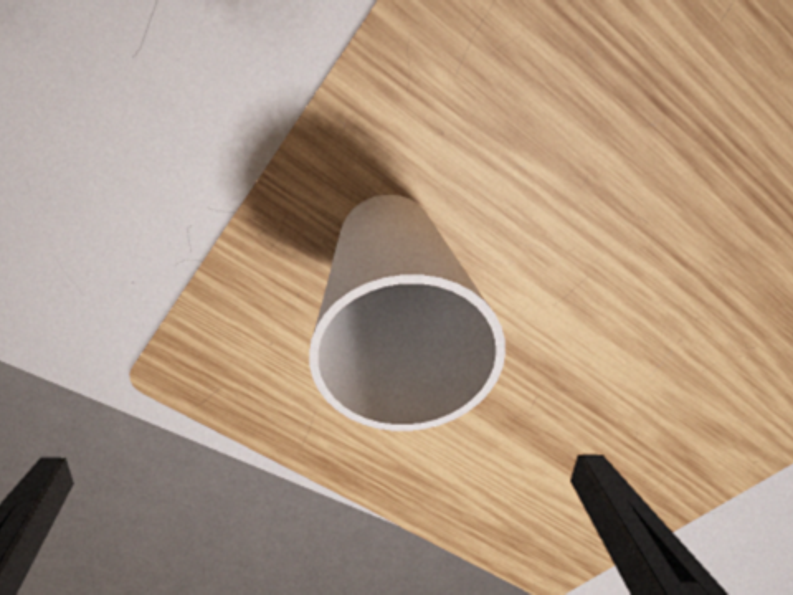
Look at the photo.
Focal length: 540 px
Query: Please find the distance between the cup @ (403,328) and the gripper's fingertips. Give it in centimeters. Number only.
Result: 16.5
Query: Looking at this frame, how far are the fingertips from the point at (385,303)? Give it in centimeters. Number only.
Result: 18.1
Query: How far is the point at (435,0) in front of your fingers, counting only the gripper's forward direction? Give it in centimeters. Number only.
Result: 18.7
